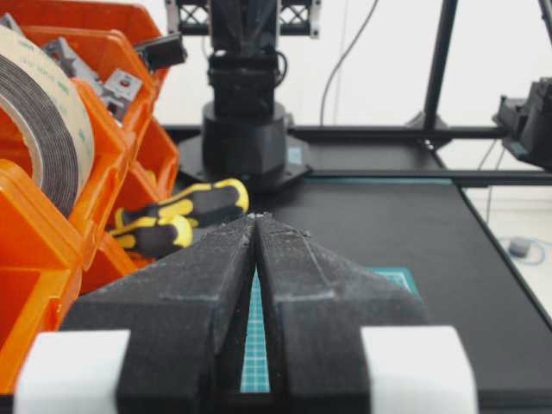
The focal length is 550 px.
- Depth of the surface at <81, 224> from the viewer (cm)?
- I'd say 24.4 cm.
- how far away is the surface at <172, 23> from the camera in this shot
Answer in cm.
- Somewhere near 55.0 cm.
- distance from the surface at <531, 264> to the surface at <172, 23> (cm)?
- Roughly 183.0 cm.
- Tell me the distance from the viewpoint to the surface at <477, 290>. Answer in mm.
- It's roughly 613 mm from the lens.
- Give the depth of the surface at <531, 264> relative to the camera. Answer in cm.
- Its depth is about 198.6 cm.
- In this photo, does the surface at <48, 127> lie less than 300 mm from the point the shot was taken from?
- yes
